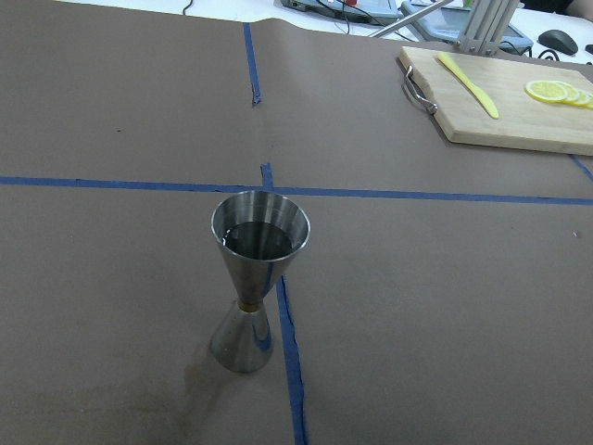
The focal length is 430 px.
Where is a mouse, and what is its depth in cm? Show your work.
Location: (554, 39)
Edge pixels: (541, 34), (577, 47)
Apparent span = √((577 − 541)² + (47 − 34)²) = 38 px
Physical span ≈ 10.1 cm
Distance = focal length × physical span / apparent span = 430 × 10.1 / 38 = 114.3 cm
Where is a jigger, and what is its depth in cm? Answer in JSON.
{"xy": [260, 229], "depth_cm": 22.8}
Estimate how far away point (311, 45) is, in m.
0.654
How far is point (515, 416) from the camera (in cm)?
28.5
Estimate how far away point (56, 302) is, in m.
0.288
